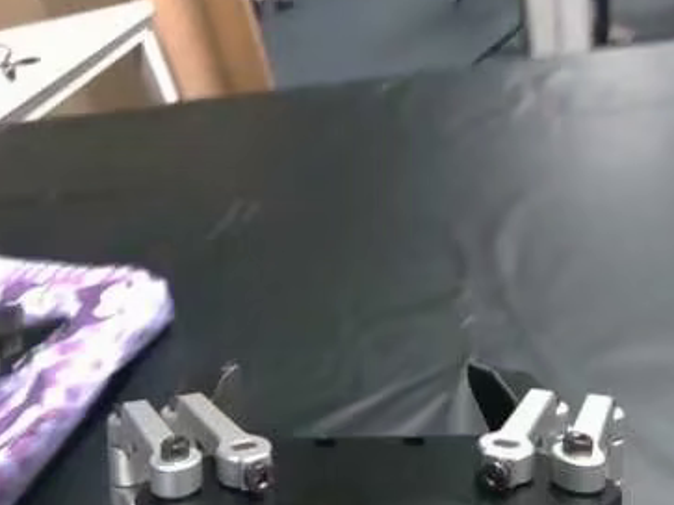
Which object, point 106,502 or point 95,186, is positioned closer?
point 106,502

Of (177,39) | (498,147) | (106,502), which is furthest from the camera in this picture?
(177,39)

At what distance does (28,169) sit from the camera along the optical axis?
2.191 feet

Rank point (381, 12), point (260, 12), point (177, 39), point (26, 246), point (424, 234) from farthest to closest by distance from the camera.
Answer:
point (260, 12) > point (381, 12) > point (177, 39) > point (26, 246) > point (424, 234)

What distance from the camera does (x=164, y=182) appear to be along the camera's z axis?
0.562 meters

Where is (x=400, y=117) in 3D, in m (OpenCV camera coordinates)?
(0.057, -0.121, 0.549)

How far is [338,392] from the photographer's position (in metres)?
0.322

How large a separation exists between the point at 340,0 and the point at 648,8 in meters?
1.876

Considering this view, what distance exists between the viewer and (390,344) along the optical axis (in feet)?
1.115

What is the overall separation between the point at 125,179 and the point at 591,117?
0.419m

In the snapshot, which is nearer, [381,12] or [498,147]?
[498,147]

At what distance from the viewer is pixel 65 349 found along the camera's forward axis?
0.337 metres

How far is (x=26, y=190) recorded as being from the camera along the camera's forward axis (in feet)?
2.046

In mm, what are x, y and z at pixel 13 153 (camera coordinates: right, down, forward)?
(-388, -119, 721)

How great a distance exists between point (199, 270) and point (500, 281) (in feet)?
0.690

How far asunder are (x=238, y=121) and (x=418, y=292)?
0.342m

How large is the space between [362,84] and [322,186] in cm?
18.5

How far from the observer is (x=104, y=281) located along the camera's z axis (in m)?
0.383

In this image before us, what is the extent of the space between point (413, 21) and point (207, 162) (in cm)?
294.3

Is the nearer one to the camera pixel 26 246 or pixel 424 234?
pixel 424 234

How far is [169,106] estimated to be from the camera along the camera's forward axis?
71.1 cm

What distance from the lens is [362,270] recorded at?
0.395m

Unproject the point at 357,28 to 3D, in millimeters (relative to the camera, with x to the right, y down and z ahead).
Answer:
(111, -1230, 3328)
